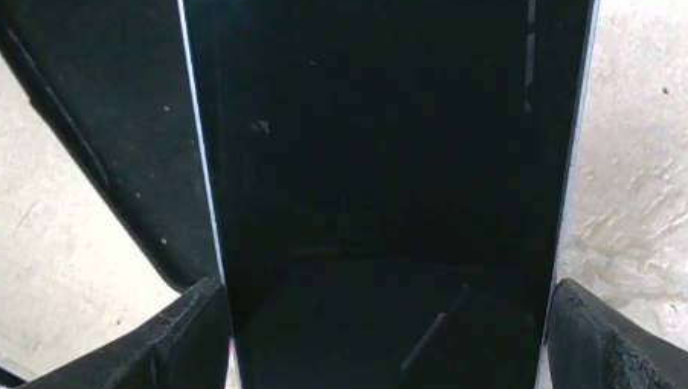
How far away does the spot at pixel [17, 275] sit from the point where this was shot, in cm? about 27.4 centimetres
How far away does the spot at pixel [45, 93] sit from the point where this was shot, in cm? about 25.4 centimetres
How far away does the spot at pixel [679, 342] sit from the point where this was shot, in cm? about 18.0 centimetres
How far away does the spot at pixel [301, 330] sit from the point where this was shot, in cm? about 14.5 centimetres
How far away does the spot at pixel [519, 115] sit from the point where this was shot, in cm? about 11.8 centimetres
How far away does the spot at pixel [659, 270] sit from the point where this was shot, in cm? about 18.0 centimetres
